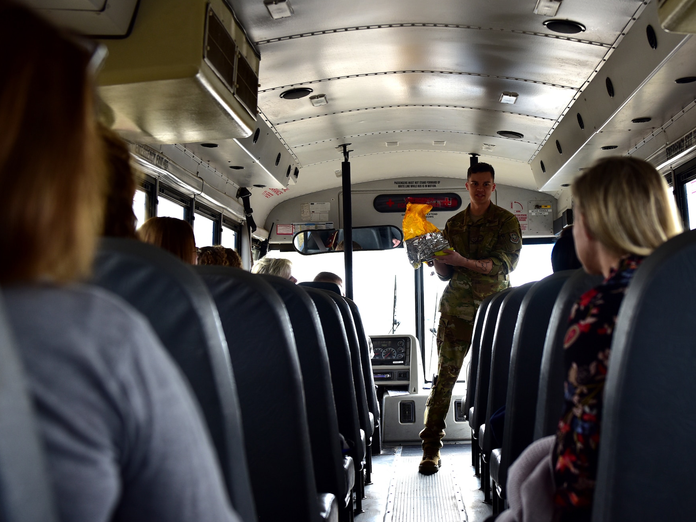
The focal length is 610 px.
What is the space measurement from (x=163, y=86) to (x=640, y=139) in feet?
13.1

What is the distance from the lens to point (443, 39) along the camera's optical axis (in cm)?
430

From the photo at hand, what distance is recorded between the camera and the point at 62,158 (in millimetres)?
627

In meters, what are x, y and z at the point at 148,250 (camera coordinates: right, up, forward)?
(-0.31, 0.02, 0.95)

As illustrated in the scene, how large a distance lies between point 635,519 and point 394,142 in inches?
249

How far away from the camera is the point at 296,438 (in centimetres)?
151

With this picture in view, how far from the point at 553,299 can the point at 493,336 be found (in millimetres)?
849

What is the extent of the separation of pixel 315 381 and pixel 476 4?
2.81 m

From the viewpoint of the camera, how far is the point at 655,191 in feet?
4.45

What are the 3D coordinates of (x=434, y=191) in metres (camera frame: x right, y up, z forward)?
(1.22, 0.99, 8.65)

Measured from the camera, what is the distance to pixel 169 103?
3.46 metres

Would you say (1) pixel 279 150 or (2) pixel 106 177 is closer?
(2) pixel 106 177

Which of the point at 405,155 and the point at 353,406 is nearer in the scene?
the point at 353,406

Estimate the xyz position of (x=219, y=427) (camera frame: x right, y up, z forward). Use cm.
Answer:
(-21, -27, 100)

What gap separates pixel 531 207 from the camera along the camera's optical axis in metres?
8.51

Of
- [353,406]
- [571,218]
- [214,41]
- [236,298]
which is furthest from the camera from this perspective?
[571,218]

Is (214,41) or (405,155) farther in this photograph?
(405,155)

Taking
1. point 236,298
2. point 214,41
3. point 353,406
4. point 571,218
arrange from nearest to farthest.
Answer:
1. point 236,298
2. point 353,406
3. point 214,41
4. point 571,218

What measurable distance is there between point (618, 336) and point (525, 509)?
500 millimetres

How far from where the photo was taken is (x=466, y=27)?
13.4ft

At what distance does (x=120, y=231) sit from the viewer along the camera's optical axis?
1.23 metres

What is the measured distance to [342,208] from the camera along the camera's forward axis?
27.6 ft

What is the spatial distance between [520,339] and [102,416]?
5.07 feet
